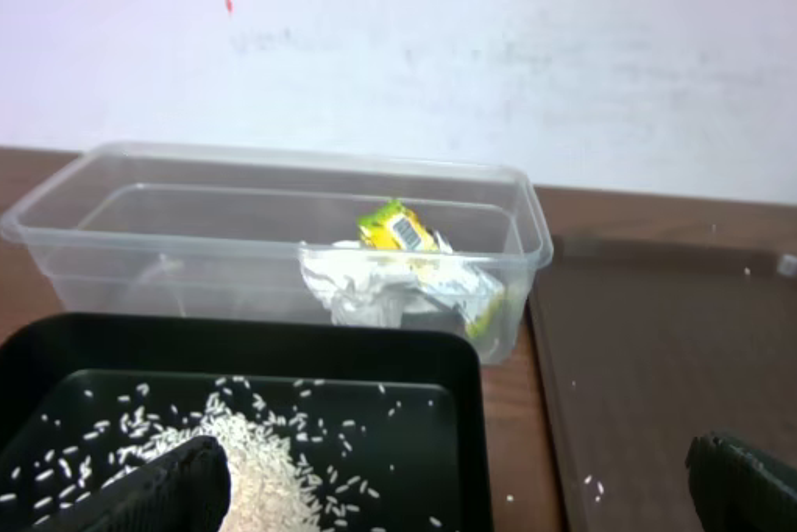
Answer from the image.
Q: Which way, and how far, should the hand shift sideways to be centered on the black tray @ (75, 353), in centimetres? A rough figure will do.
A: 24 cm left
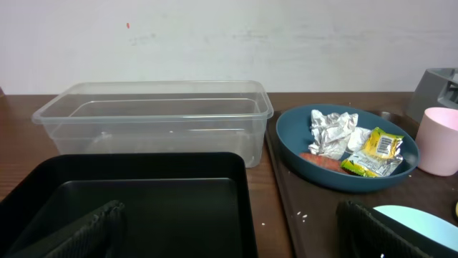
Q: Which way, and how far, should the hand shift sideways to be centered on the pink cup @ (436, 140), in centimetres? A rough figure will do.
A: 29 cm right
